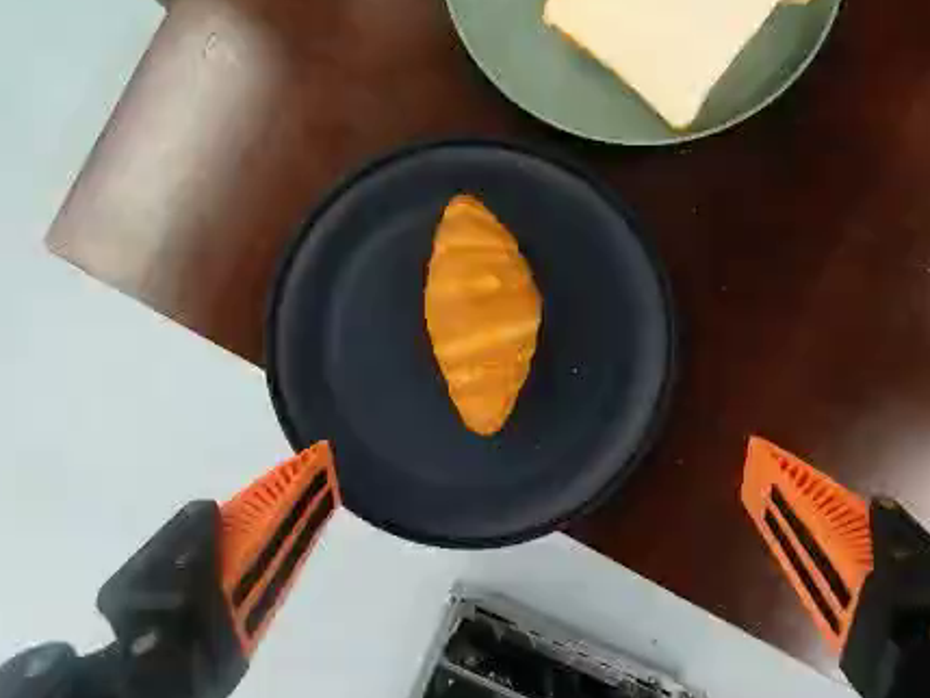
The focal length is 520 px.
> What depth would a depth sensor at the camera report for the black plate? A rough figure will do.
339 mm.
> Does the width of the croissant at (482, 300) exceed 100 mm?
No.
> I'd like the real length of the croissant at (482, 300), please. A rough figure will do.
135 mm.
> Does a 200 mm opening suffice to grasp the black plate across its width?
No.
> Could you estimate how far the croissant at (482, 300) is from the camera? A rough figure will do.
288 mm.
